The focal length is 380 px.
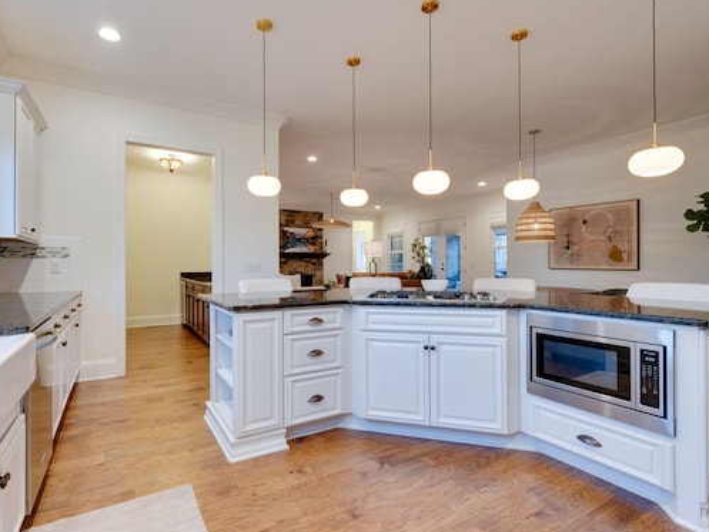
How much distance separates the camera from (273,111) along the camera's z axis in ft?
13.3

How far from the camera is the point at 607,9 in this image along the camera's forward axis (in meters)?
2.58

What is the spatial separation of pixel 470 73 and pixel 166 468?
3.72 meters

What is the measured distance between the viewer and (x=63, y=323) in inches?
88.7

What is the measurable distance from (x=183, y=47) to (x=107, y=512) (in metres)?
3.09

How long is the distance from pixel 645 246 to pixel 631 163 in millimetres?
3263

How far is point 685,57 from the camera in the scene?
10.5ft

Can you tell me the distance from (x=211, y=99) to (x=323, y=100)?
113 cm

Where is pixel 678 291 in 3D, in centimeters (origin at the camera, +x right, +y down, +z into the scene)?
(193, 15, 241)

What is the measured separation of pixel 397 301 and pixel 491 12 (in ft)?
6.64

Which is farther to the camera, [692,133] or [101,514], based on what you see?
[692,133]

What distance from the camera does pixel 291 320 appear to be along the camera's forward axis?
2.30 m

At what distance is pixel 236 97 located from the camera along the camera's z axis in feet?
12.2

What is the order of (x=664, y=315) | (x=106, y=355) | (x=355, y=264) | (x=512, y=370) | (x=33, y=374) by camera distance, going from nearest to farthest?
(x=33, y=374) < (x=664, y=315) < (x=512, y=370) < (x=106, y=355) < (x=355, y=264)

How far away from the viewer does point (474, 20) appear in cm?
265

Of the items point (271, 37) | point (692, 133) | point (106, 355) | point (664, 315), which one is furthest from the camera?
point (692, 133)

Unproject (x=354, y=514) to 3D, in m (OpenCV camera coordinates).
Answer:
(-0.01, 1.11, 1.70)

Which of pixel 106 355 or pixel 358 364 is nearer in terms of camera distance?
pixel 358 364

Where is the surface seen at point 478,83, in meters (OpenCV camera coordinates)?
(1.13, -1.69, 3.56)

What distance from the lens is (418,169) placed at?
666cm

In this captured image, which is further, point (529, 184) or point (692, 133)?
point (692, 133)

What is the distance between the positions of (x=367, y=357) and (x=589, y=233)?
449cm

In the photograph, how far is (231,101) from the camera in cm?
379
